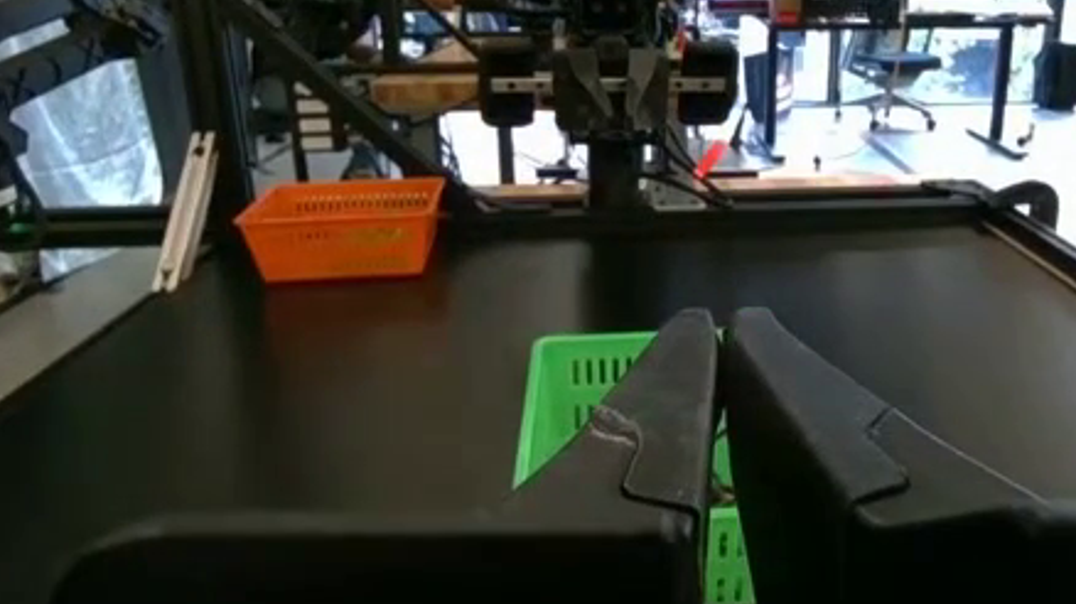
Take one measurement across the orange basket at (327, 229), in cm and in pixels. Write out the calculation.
Real span: about 14.7 cm
Edges: (244, 235), (433, 226)
Span in the image = sqrt((433 - 244)^2 + (235 - 226)^2) = 189 px
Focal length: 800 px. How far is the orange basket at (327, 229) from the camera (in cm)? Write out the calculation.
Distance from the camera = focal length * real span / span in the image = 800 * 14.7 / 189 = 62.2 cm
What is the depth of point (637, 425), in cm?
7.0
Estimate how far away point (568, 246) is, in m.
0.701
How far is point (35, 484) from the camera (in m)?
0.387
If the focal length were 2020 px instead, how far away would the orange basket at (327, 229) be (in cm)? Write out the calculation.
Distance from the camera = focal length * real span / span in the image = 2020 * 14.7 / 189 = 157.1 cm
